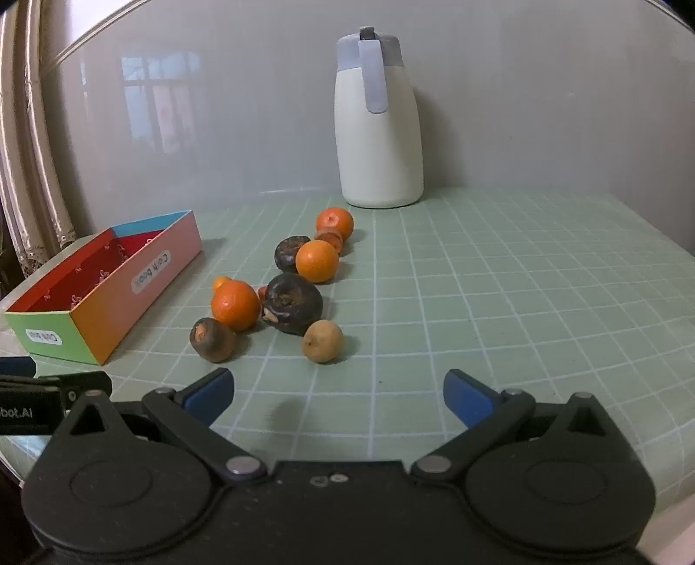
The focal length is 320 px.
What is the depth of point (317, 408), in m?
0.170
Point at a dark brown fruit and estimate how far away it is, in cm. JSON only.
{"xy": [293, 304], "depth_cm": 22.0}
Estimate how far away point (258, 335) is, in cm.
23.4
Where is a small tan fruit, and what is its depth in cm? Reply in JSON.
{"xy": [322, 344], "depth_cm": 19.0}
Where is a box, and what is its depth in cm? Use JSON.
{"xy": [83, 307], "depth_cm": 19.9}
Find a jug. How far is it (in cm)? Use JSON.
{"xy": [377, 122], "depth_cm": 37.2}
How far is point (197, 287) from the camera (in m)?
0.313
